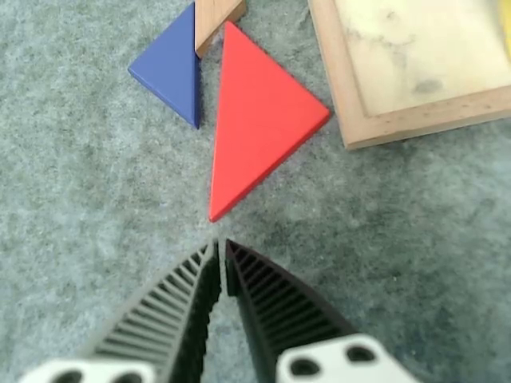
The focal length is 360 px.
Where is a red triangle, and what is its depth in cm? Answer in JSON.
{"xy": [268, 115], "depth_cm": 15.4}
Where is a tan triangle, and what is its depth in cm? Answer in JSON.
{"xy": [211, 12], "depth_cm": 17.3}
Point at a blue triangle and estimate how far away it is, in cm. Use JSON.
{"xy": [168, 69], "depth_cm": 16.9}
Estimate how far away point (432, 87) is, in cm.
15.3
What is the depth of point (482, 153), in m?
0.15
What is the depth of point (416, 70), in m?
0.16
